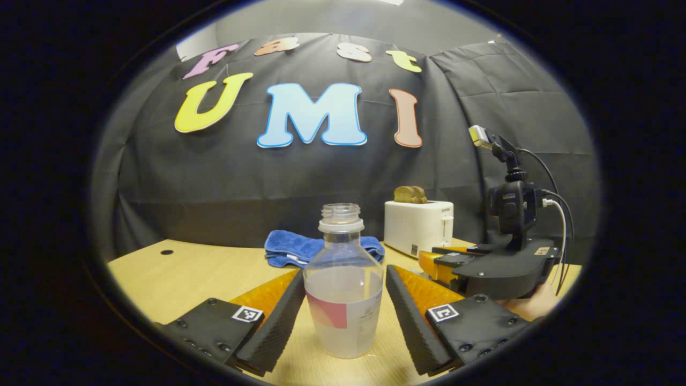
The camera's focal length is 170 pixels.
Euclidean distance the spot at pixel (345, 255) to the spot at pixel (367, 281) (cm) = 3
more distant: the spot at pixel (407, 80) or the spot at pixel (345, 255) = spot at pixel (407, 80)
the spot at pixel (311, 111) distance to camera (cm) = 53
